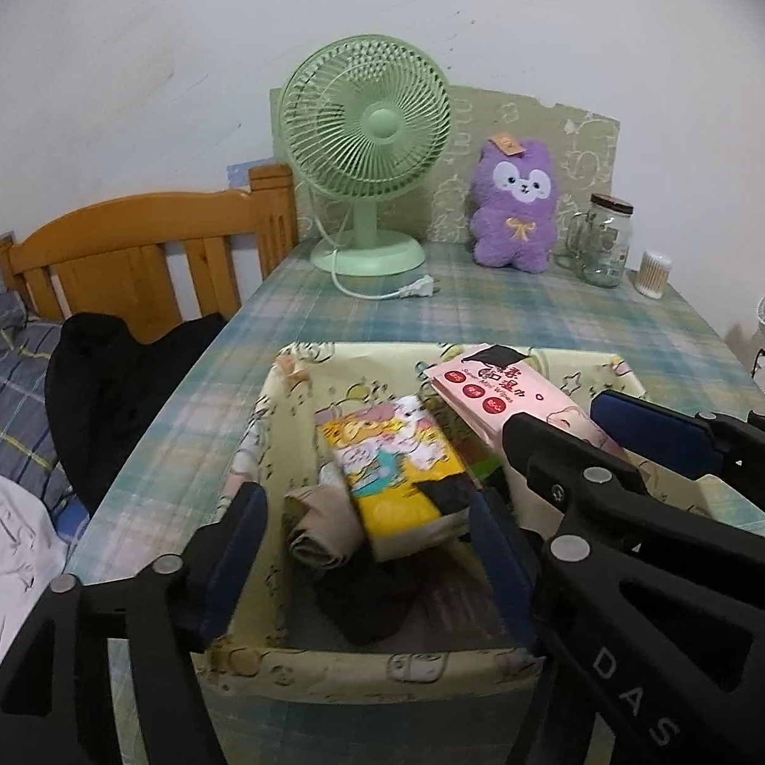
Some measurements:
The real width of the colourful cartoon tissue pack at pixel (408, 482) is roughly 0.046 m.
Measured from the camera, the pale yellow fabric basket is 0.201 m away.
Weighing the green desk fan against the purple plush toy for camera distance, the nearer is the green desk fan.
